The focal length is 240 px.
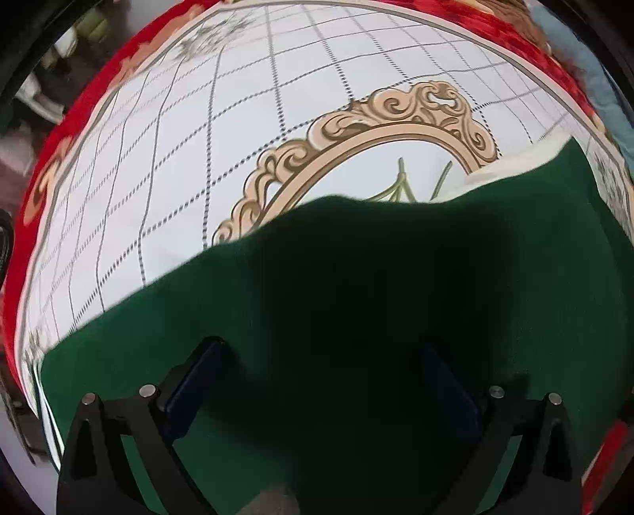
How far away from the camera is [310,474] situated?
87mm

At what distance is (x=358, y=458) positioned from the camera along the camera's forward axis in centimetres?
8.8

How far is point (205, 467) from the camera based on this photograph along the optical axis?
8.8 centimetres

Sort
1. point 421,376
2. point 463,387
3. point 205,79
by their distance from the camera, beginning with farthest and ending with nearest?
point 205,79 > point 421,376 > point 463,387

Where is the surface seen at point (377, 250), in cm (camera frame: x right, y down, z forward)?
(2.4, -1.1, 10.5)

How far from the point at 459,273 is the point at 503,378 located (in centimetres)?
5.7

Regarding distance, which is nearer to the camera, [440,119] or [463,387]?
[463,387]

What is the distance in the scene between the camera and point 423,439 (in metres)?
0.088

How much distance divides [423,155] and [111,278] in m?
0.206

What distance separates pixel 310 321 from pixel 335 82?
154mm

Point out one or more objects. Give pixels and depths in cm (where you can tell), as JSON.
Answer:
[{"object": "large dark green garment", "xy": [357, 301], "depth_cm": 10.3}, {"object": "red patterned blanket", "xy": [79, 119]}, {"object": "white checked bed cover", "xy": [178, 151], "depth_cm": 12.5}]

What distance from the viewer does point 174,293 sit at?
107 millimetres

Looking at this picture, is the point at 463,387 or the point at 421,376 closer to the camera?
the point at 463,387

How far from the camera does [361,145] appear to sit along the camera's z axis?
0.402ft

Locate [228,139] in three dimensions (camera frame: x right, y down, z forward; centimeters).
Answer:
(-5.7, -8.2, 12.4)

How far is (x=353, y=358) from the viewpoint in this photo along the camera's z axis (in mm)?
99

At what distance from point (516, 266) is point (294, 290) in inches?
4.33

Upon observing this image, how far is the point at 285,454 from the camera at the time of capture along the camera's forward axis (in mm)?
90
